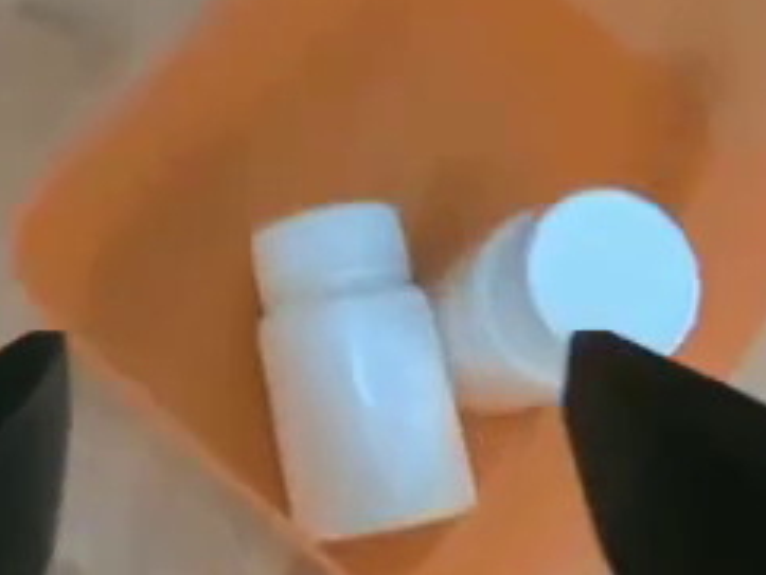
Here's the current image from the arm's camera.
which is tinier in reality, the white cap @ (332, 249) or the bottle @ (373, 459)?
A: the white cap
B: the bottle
A
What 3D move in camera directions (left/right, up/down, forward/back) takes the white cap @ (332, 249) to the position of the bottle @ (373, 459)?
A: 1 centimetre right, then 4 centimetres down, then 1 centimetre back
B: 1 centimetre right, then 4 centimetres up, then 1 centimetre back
A
